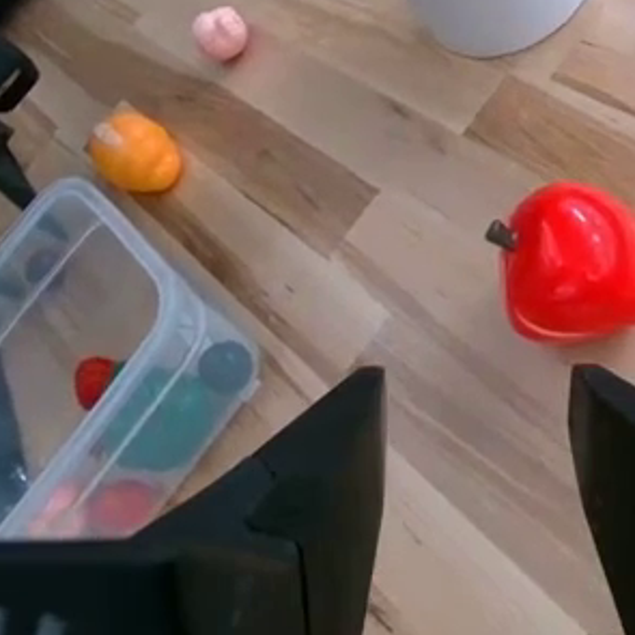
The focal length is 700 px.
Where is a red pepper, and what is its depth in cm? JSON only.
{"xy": [582, 263], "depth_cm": 23.7}
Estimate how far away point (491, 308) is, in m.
0.30
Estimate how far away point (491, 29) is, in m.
0.33
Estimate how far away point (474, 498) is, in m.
0.27
